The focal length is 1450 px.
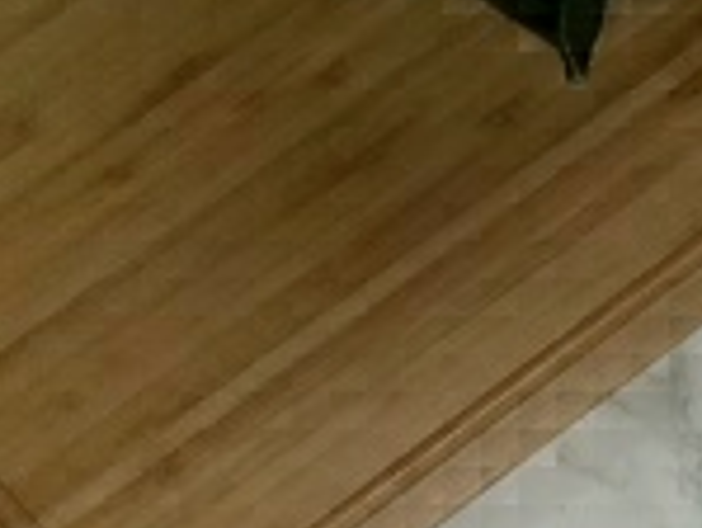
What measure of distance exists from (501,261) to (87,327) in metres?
0.14

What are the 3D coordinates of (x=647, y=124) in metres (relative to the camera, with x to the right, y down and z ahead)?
(0.099, -0.047, 0.481)

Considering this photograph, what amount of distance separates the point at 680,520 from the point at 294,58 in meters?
0.20

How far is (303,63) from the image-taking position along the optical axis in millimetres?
495

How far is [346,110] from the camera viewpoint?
19.33 inches

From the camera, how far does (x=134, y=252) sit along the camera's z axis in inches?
19.30

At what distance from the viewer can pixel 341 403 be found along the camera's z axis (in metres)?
0.48

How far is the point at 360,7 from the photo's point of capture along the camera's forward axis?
1.627 ft

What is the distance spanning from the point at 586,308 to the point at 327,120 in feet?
0.35

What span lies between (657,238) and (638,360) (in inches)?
1.63

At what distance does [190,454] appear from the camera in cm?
47.8

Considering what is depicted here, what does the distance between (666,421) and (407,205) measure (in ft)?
0.37

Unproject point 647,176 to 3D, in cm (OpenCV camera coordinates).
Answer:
(9.9, -2.9, 47.9)

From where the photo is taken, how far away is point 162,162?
0.49m

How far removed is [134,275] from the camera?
489mm

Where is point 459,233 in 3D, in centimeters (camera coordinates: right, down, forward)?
(3.6, -1.0, 48.2)

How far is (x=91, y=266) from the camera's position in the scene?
0.49 metres

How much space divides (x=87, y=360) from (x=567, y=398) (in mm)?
157
